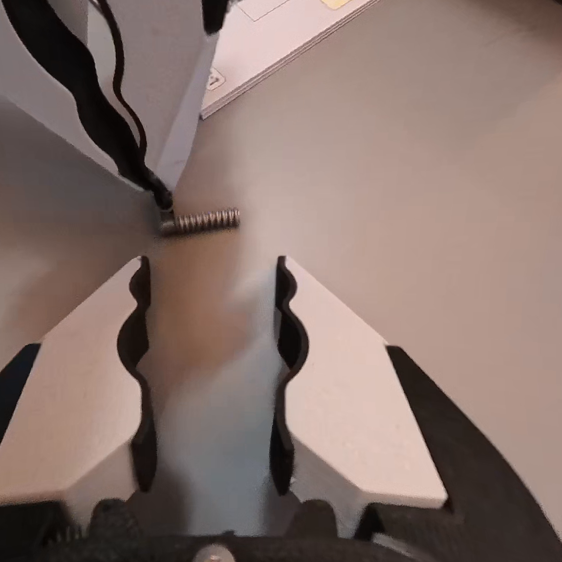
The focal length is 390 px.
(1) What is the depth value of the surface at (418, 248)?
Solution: The camera is 16.7 centimeters from the surface at (418, 248).
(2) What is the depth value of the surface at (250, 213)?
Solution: The camera is 16.4 centimeters from the surface at (250, 213).
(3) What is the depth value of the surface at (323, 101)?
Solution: The camera is 18.5 centimeters from the surface at (323, 101).
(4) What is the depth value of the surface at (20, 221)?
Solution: The camera is 15.0 centimeters from the surface at (20, 221).
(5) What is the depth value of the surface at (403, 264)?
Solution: The camera is 16.4 centimeters from the surface at (403, 264).
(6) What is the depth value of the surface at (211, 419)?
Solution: The camera is 13.7 centimeters from the surface at (211, 419).
